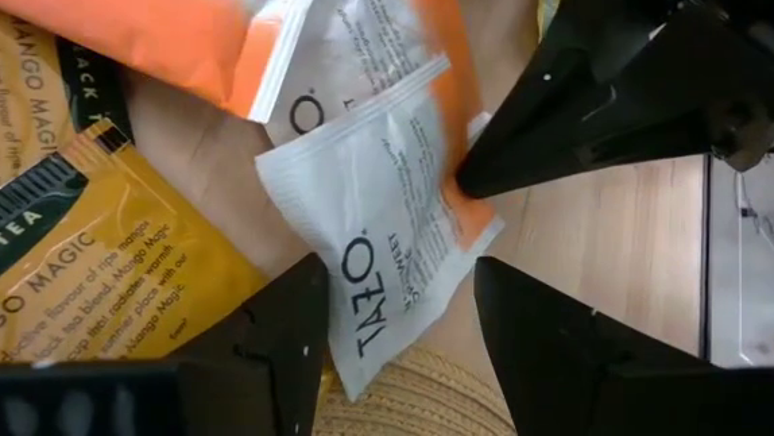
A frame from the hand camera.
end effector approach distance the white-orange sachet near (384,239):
0.7 cm
